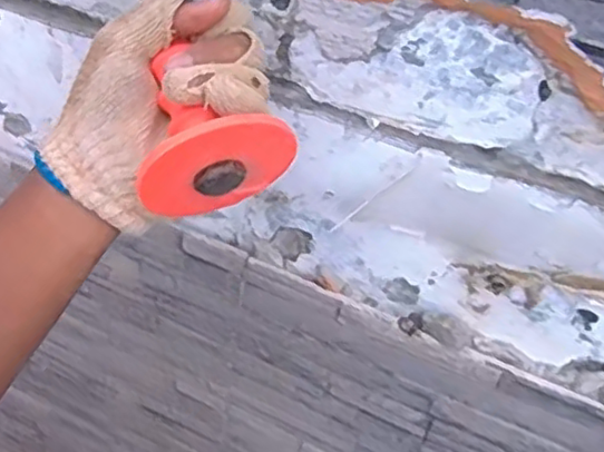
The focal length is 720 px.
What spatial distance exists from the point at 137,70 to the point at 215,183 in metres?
0.069

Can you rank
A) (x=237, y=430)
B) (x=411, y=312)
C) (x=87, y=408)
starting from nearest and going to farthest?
(x=411, y=312) → (x=237, y=430) → (x=87, y=408)

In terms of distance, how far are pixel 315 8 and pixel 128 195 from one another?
0.149 meters

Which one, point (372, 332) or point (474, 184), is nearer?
point (474, 184)

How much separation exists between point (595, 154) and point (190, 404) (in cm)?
45.6

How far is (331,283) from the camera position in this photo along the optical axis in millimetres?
533

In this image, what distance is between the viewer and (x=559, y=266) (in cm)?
45.6

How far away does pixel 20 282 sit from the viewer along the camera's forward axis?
339mm

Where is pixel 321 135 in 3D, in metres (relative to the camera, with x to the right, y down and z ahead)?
(0.011, -0.058, 0.459)

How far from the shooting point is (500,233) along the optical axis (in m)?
0.456

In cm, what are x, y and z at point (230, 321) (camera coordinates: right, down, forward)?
(-6.1, 7.7, 60.0)

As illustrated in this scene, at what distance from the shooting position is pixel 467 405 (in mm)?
547

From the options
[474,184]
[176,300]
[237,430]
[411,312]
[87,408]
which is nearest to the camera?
[474,184]

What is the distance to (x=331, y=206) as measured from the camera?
0.492 m

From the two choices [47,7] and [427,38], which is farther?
[47,7]

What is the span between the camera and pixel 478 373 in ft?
1.689

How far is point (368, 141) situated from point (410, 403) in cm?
22.1

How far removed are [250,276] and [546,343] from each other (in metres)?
0.200

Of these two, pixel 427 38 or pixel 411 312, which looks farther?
pixel 411 312

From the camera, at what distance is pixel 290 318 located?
1.833 feet

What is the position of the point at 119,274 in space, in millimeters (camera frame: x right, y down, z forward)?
(-159, 42, 615)

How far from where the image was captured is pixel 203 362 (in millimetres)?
654

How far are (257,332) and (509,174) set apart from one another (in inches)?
10.00
